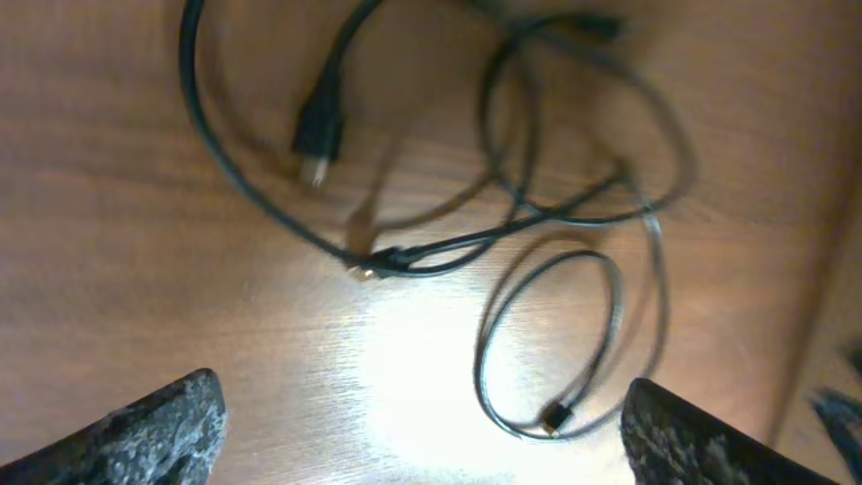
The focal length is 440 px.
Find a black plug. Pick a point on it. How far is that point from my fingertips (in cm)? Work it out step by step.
Where the fingertips would meet: at (428, 398), depth ≈ 9.5 cm
Black plug: at (315, 136), depth ≈ 22.2 cm
Forward = object depth - fingertip depth = 22.2 - 9.5 = 12.7 cm
Right of the fingertips ≈ -5.9 cm
Down from the fingertips ≈ -8.8 cm
Total distance = √(forward² + right² + down²) = √(12.7² + (-5.9)² + (-8.8)²) = 16.5 cm
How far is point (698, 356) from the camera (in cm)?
49.6
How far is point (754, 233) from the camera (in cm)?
51.2
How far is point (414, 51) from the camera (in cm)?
24.5
